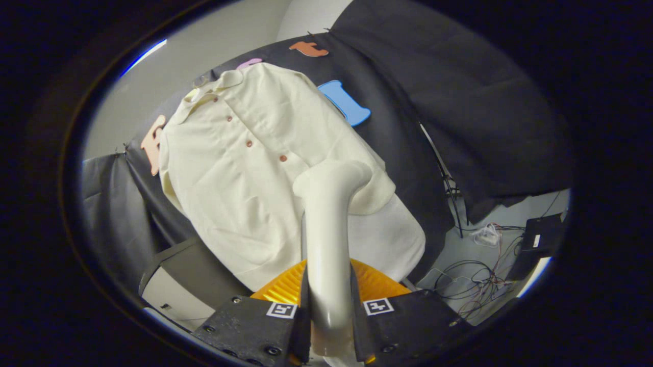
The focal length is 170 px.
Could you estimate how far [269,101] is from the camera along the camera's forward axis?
12.66 inches

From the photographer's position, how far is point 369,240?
29.8cm

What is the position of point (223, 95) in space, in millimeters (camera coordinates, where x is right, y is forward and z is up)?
(-280, 302, 288)

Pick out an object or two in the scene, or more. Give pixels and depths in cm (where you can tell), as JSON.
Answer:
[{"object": "cream button-up shirt", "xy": [240, 168], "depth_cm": 29.7}, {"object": "black box", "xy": [541, 237]}, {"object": "garment steamer", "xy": [328, 224], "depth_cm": 13.0}, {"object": "grey panel", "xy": [194, 265]}]

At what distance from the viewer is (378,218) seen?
11.98 inches

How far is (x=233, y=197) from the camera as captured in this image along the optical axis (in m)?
0.287

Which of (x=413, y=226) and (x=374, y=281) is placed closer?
(x=374, y=281)

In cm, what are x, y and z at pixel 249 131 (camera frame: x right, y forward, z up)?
(-17.0, 30.5, 14.4)

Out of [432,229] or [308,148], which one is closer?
[308,148]

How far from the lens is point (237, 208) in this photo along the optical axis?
0.286 meters

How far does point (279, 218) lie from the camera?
301 mm

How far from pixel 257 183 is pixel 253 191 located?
0.021m

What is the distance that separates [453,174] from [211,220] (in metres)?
1.156

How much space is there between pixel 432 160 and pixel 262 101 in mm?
902

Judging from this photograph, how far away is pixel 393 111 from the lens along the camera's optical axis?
0.688 metres

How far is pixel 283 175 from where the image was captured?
30.8 cm

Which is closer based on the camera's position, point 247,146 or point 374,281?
point 374,281

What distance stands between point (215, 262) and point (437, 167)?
1.111 metres
